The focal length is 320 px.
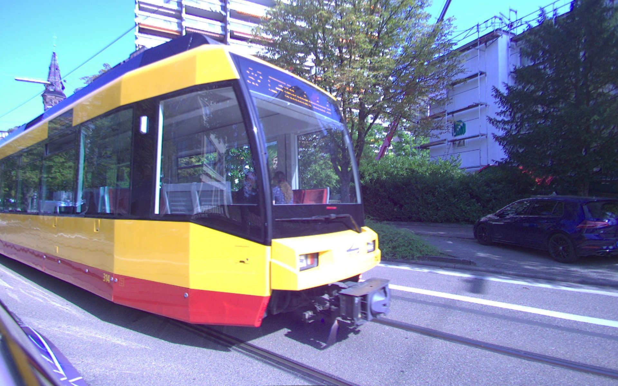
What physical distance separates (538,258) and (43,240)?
33.5ft

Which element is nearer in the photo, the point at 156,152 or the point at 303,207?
the point at 303,207

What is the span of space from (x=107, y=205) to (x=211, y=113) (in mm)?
2153

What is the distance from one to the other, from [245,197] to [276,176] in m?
0.39

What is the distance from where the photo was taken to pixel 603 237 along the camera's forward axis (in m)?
6.51

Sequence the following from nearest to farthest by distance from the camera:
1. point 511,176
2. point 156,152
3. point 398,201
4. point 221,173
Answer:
1. point 221,173
2. point 398,201
3. point 156,152
4. point 511,176

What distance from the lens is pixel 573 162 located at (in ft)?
35.7

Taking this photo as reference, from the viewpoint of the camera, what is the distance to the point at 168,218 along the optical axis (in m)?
3.53

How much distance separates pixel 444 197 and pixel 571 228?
282 inches

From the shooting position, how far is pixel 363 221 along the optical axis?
4.10 metres

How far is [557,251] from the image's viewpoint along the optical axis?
23.9 feet

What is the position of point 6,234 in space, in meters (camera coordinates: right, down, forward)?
(-6.55, 0.92, 7.07)

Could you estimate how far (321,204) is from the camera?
233 centimetres

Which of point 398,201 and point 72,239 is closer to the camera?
point 398,201

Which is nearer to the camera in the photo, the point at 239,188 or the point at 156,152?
the point at 239,188

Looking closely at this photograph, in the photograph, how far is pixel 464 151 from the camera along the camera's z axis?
22.9 meters

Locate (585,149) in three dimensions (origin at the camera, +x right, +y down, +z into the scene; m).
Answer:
(9.73, -1.44, 11.13)

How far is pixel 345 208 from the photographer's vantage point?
2234 mm

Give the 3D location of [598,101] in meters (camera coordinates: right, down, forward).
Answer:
(9.75, -2.93, 10.65)

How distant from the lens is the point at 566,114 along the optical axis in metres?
10.4

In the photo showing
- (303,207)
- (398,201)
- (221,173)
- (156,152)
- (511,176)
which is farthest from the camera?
(511,176)

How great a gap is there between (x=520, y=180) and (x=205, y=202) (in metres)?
13.0

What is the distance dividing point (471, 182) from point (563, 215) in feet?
22.5
